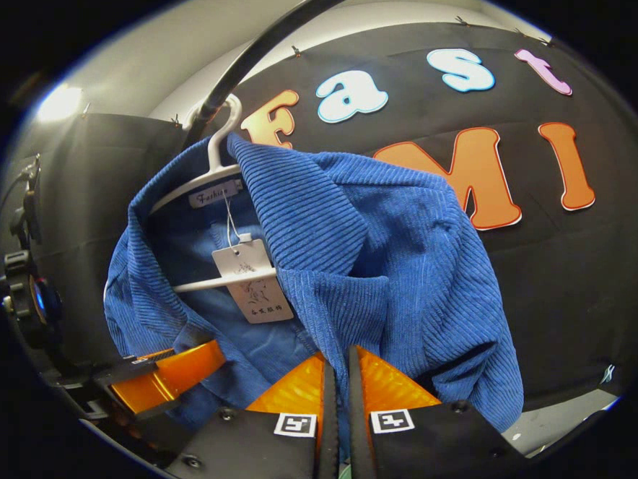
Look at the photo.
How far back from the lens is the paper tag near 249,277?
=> 7.1 inches.
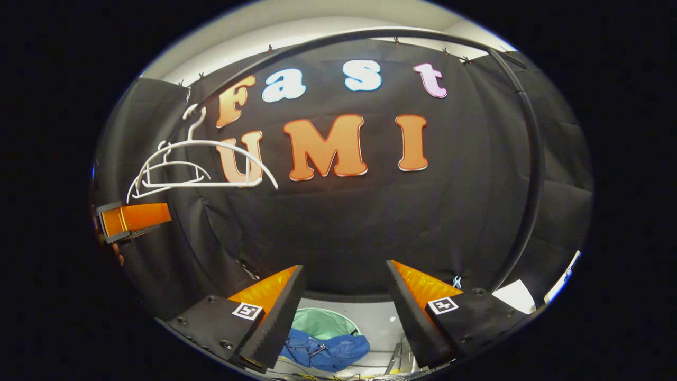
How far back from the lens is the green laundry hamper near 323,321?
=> 24.3 inches.
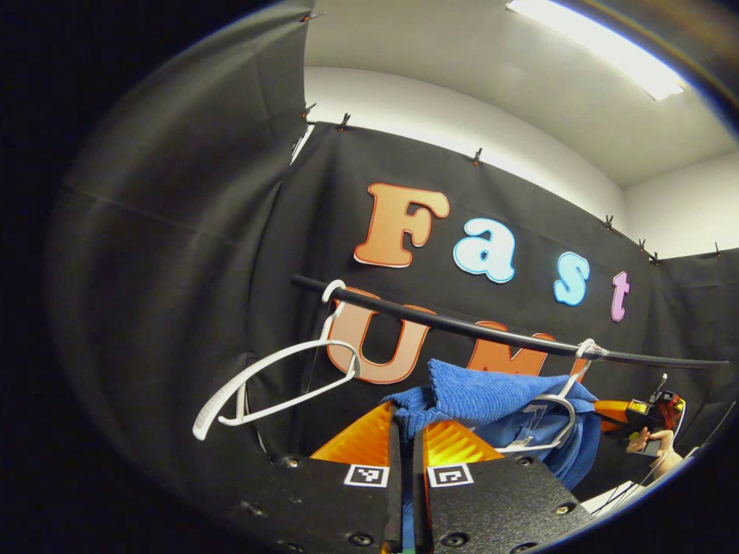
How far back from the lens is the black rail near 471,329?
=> 9.8 inches.
